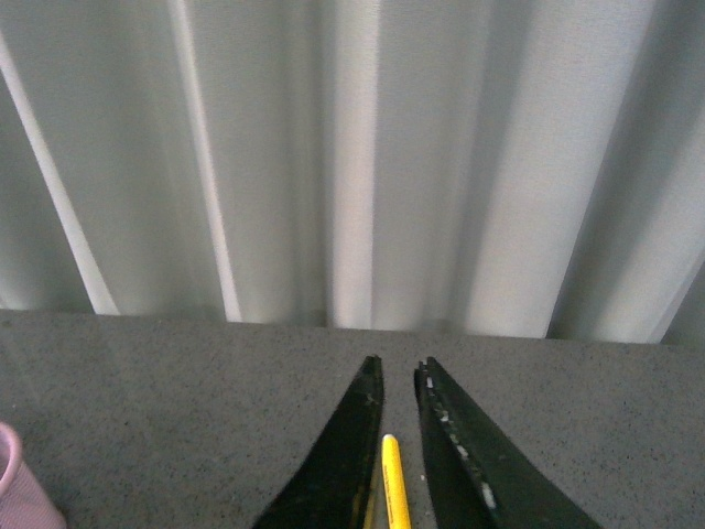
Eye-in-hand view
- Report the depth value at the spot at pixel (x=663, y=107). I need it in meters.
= 0.396
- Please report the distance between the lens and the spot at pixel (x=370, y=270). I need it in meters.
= 0.474
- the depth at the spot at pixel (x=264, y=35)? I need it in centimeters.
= 37.8
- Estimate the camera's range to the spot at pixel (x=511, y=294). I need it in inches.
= 19.1
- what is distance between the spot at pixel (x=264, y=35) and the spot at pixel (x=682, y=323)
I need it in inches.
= 21.8
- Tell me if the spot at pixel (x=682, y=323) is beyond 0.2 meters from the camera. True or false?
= True
